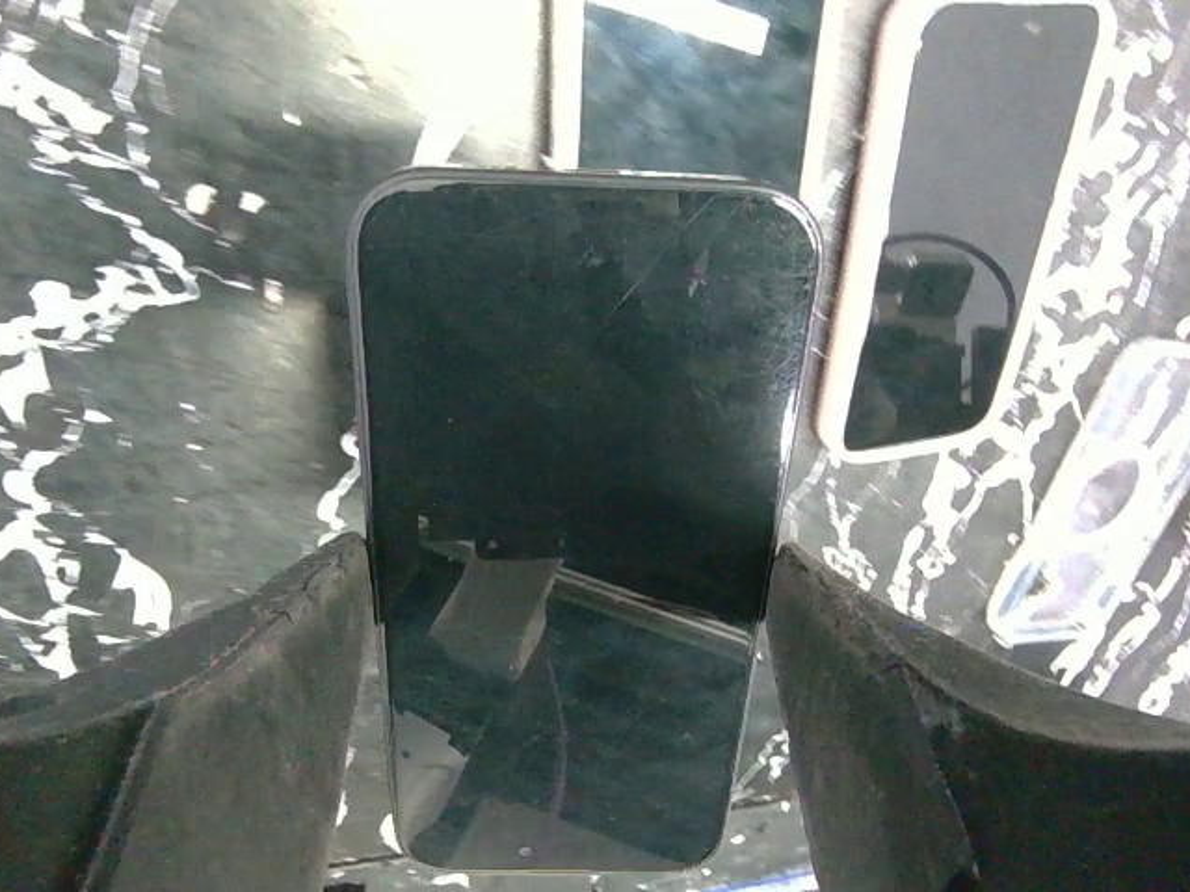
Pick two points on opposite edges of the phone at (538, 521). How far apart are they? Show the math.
Real size ~ 6.9 cm
Edge pixels: (369, 516), (776, 530)
Size in the image = sqrt((776 - 369)**2 + (530 - 516)**2) = 407 px
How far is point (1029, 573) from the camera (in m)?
0.383
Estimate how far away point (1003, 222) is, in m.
0.262
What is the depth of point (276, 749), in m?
0.098
